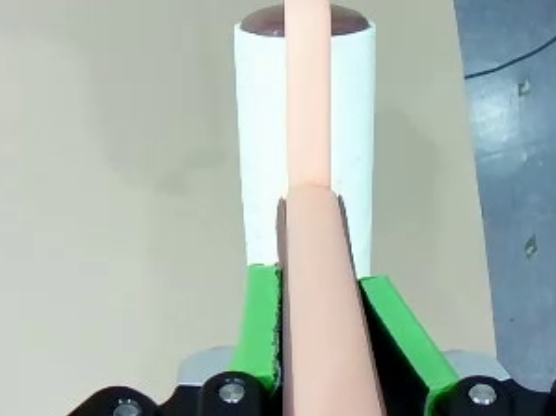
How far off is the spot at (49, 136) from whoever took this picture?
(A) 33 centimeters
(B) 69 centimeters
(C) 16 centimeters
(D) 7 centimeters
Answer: (A) 33 centimeters
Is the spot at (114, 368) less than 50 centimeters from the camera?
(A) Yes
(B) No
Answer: (A) Yes
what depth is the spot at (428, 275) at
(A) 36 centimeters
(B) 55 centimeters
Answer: (A) 36 centimeters
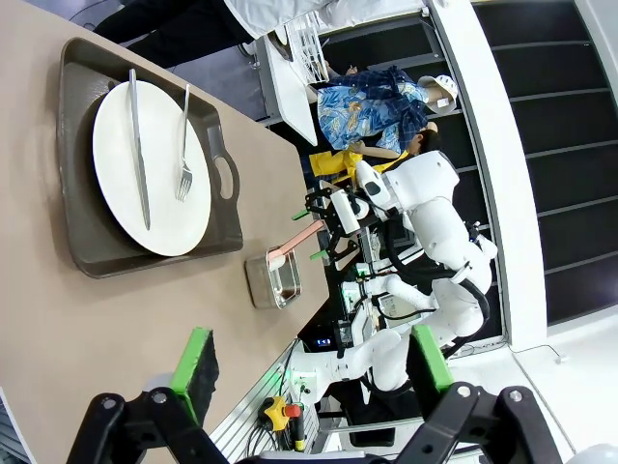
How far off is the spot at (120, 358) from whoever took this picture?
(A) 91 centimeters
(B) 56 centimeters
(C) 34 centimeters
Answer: (C) 34 centimeters
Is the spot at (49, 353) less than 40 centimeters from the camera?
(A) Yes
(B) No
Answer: (A) Yes
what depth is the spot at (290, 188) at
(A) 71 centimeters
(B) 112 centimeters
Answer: (B) 112 centimeters
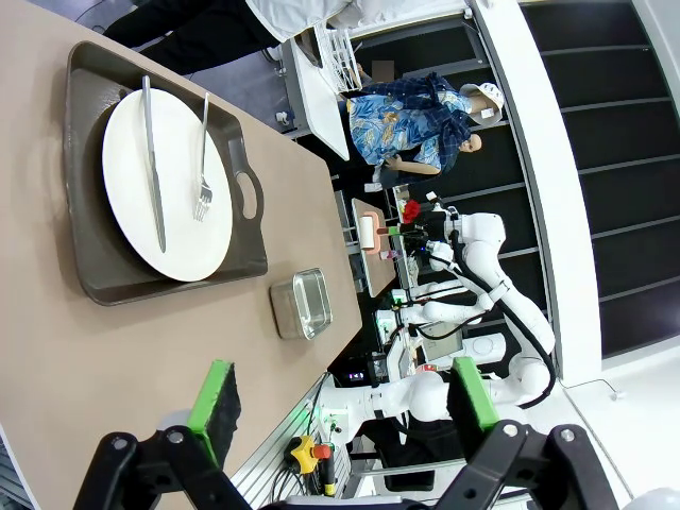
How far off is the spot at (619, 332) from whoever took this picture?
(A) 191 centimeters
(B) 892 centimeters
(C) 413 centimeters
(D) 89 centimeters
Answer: (C) 413 centimeters
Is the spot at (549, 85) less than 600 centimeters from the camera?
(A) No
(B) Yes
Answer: (B) Yes
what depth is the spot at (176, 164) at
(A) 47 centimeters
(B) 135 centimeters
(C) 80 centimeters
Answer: (A) 47 centimeters
